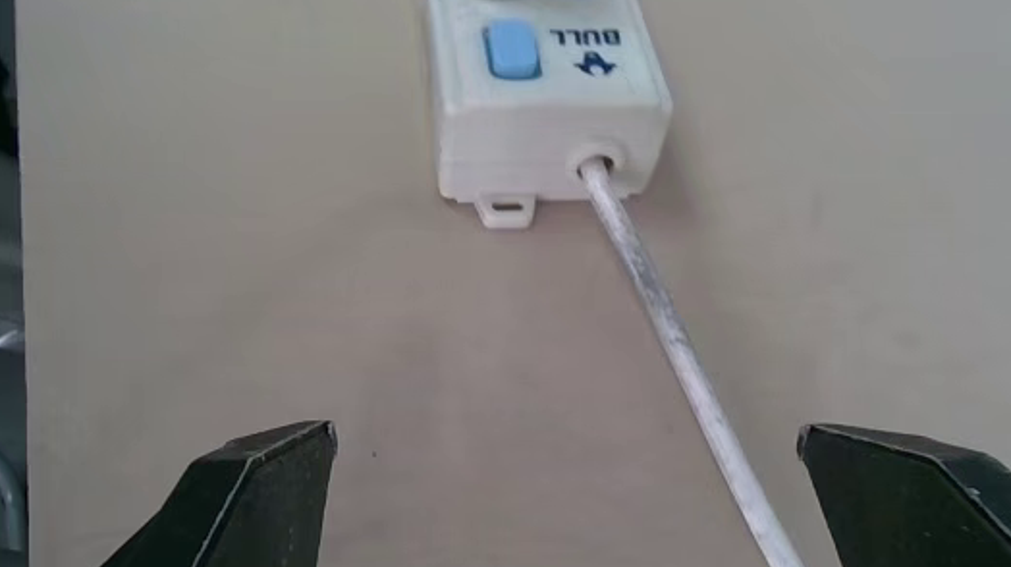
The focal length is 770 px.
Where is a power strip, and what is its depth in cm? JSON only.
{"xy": [546, 74], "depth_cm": 18.3}
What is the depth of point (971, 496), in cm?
7.0
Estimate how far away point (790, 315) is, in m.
0.205
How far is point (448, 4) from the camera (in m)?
0.192
